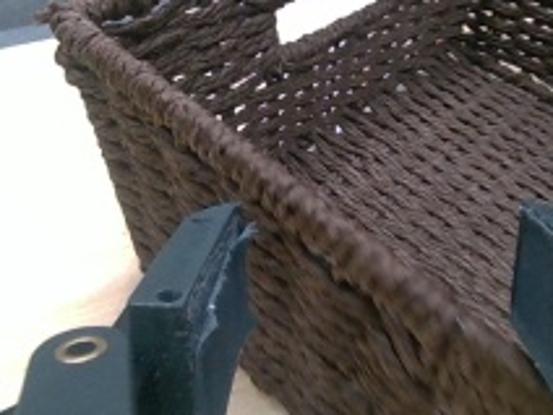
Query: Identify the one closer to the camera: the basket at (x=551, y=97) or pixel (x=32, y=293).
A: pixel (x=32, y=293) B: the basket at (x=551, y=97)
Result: A: pixel (x=32, y=293)
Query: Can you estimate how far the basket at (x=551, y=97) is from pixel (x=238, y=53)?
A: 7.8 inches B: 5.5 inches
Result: A: 7.8 inches
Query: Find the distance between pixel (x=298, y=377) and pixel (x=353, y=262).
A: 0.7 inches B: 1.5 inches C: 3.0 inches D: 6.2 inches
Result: C: 3.0 inches
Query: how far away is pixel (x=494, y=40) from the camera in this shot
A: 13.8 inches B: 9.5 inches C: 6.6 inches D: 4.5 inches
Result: A: 13.8 inches
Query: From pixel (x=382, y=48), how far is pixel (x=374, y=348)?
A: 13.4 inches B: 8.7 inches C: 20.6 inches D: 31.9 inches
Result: B: 8.7 inches
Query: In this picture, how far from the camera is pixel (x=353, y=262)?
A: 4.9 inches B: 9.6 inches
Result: A: 4.9 inches
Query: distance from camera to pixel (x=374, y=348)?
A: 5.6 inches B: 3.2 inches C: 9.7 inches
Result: A: 5.6 inches
